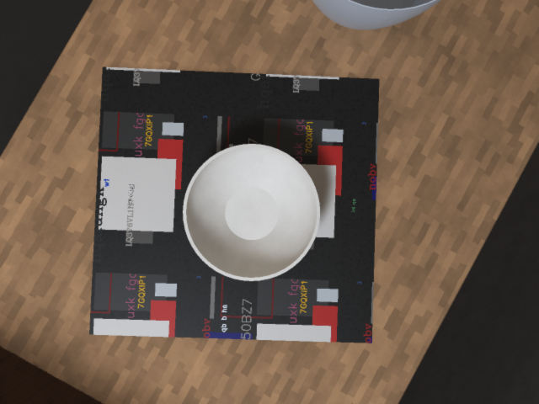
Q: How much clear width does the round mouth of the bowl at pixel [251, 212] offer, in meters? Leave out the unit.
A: 0.174
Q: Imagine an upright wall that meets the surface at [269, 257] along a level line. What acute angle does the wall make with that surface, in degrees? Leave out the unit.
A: 40
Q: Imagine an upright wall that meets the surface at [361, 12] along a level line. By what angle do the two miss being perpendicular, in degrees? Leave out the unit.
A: 85
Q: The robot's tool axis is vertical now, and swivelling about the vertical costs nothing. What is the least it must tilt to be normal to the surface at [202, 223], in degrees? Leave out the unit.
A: 51
